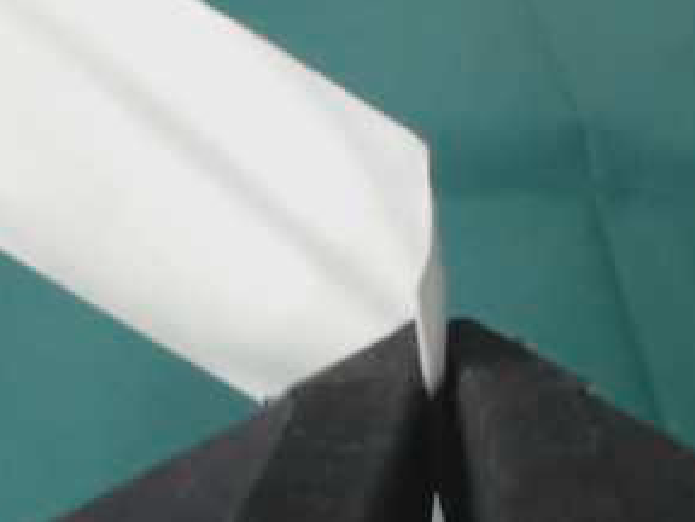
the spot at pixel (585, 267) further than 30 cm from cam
Yes
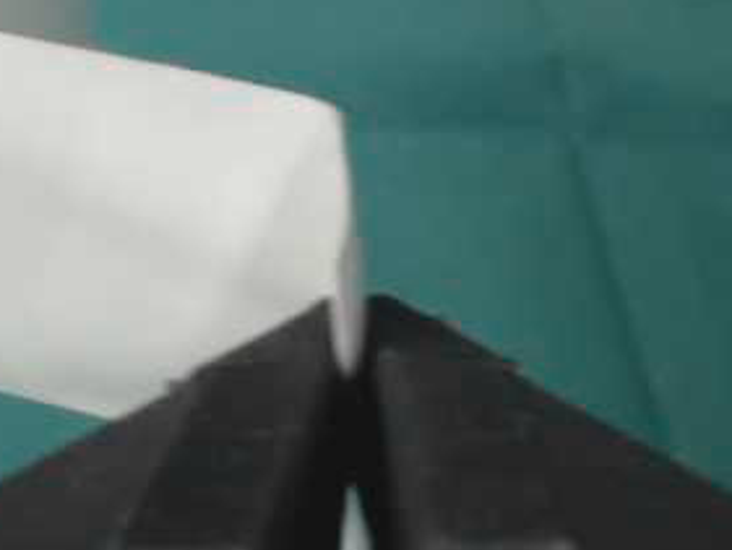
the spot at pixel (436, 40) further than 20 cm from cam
Yes
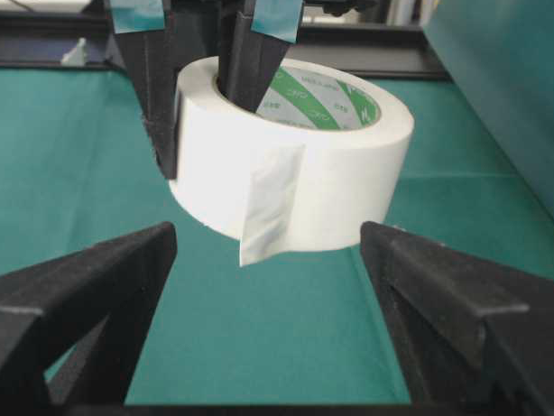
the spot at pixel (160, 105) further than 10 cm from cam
Yes
